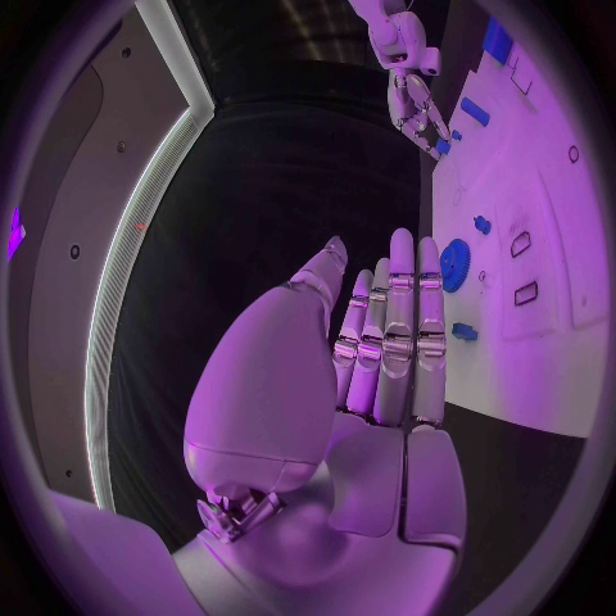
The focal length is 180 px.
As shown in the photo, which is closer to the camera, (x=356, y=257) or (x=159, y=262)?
(x=356, y=257)

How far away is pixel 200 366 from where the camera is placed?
1.940ft

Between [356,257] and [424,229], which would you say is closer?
[424,229]

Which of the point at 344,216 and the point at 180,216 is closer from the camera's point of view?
the point at 344,216

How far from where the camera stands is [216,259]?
0.65 meters

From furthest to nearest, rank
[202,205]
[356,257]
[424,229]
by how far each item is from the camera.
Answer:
[202,205] > [356,257] > [424,229]

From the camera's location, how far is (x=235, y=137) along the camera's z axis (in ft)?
2.66

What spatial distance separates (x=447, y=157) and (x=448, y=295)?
0.26m

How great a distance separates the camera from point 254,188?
678mm

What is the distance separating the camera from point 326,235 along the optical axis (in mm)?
579

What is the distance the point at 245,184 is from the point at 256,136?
316 millimetres

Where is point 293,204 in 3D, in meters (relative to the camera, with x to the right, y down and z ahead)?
(-0.067, -0.316, 0.621)

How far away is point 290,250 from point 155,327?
2.493 feet

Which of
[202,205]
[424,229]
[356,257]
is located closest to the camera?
[424,229]

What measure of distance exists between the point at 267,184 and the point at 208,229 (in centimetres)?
31.8

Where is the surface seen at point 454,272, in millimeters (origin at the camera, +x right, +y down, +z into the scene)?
(192, -38, 183)

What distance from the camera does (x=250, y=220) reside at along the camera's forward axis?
64.9 centimetres

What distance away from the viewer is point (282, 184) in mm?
649

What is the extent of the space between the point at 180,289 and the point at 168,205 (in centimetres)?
58.7

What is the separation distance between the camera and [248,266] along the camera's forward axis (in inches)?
24.23

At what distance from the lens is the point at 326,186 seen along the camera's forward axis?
60.9cm

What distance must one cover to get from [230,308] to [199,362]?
0.22 meters

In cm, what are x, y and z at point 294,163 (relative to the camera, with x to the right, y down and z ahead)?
(-7.1, -50.4, 66.0)
